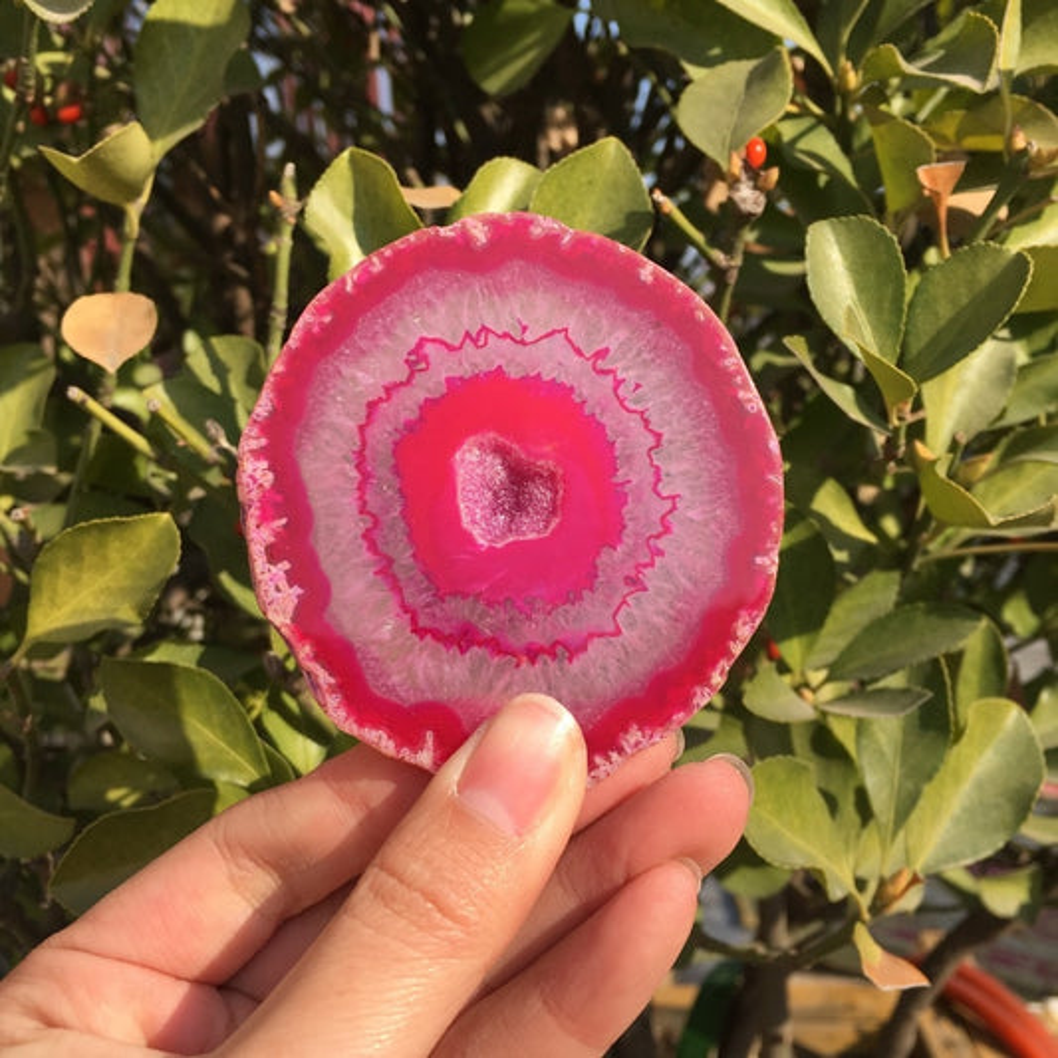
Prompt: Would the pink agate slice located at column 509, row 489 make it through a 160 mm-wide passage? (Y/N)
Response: Y

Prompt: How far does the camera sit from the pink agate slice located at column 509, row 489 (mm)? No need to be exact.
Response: 244

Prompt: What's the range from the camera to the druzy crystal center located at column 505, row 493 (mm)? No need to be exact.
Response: 243

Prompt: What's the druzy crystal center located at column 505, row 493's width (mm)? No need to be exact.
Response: 13

